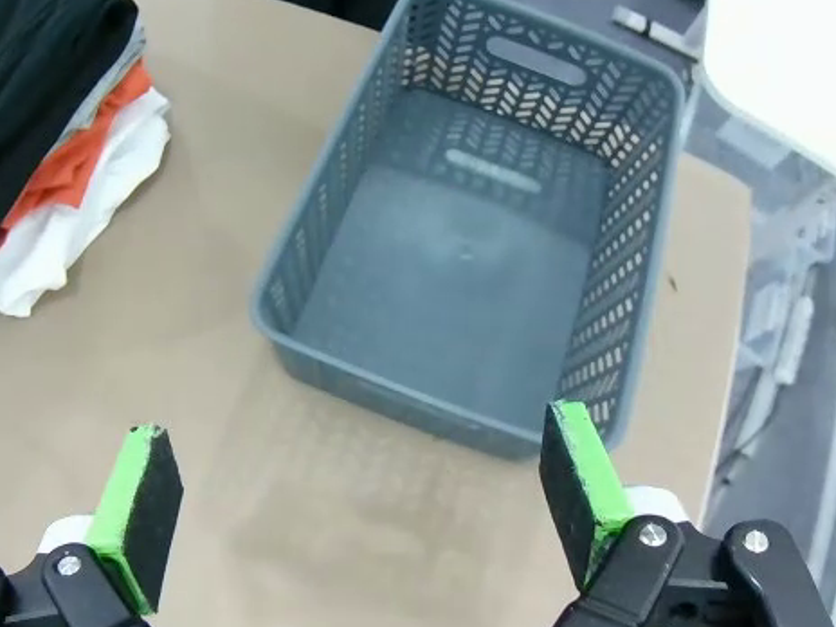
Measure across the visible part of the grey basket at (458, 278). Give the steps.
True size ≈ 22.0 cm
Edge pixels: (319, 159), (653, 288)
Size in the image = √((653 - 319)² + (288 - 159)²) = 358 px
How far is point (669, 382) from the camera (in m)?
0.49
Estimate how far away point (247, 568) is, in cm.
40.9
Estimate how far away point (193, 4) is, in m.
0.59
